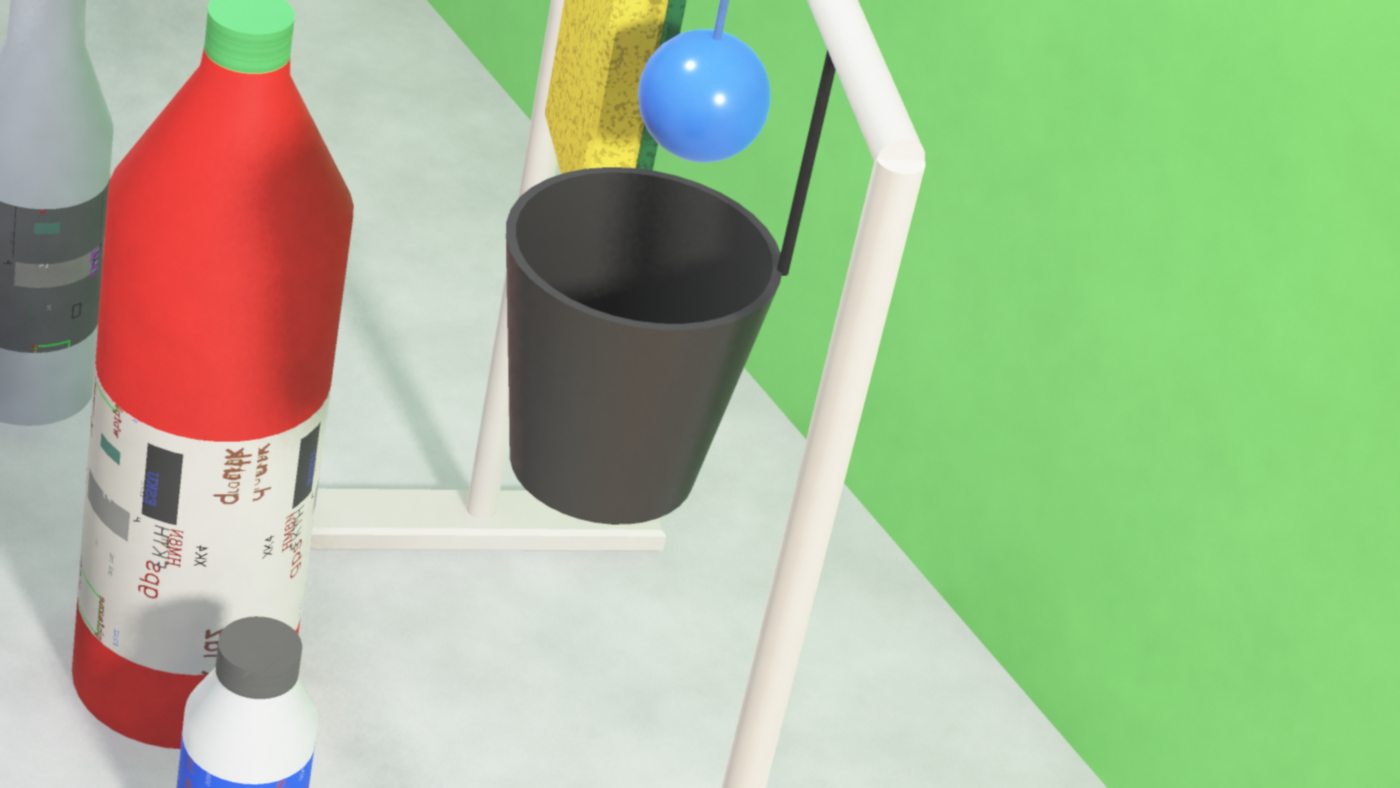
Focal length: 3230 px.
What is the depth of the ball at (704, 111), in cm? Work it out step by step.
Actual span ≈ 4.2 cm
Edges: (704, 29), (704, 161)
Span in the image = 161 - 29 = 132 px
Distance from the camera = focal length · actual span / span in the image = 3230 · 4.2 / 132 = 102.8 cm
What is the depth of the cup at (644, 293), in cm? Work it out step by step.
Actual span ≈ 10.7 cm
Edges: (644, 169), (644, 521)
Span in the image = 521 - 169 = 352 px
Distance from the camera = focal length · actual span / span in the image = 3230 · 10.7 / 352 = 98.2 cm
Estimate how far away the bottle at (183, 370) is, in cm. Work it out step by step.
Actual span ≈ 8.6 cm
Edges: (95, 364), (331, 382)
Span in the image = √((331 - 95)² + (382 - 364)²) = 237 px
Distance from the camera = focal length · actual span / span in the image = 3230 · 8.6 / 237 = 117.2 cm
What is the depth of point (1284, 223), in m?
1.179
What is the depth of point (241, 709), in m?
1.152
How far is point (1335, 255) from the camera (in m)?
1.159
